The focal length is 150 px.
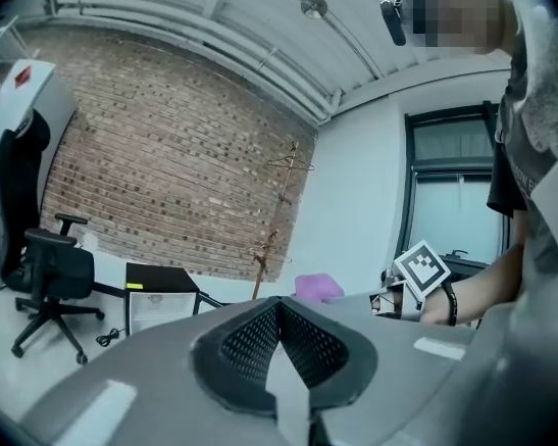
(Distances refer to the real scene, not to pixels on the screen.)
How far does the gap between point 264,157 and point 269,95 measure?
32.45 inches

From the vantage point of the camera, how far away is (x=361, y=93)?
1348 mm

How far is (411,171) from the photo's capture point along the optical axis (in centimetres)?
113.6

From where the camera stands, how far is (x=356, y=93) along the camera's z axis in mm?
1409

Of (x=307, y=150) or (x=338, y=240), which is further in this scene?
(x=307, y=150)

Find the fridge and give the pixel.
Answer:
(156, 294)

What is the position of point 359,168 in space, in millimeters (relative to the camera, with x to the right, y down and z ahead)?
(773, -522, 1340)

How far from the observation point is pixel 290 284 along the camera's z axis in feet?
5.582

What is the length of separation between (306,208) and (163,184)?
4.917ft

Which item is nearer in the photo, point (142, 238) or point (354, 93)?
point (142, 238)

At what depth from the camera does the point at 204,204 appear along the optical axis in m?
1.329

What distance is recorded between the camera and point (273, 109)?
159.4 cm

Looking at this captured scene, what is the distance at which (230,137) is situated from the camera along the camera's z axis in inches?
54.12

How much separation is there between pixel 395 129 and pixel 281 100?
1.347 m

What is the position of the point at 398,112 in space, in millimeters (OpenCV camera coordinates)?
(1146, -1064, 1072)

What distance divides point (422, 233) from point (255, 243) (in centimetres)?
160.8

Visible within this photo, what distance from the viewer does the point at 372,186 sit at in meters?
1.188

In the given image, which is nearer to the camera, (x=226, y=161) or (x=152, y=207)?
(x=152, y=207)
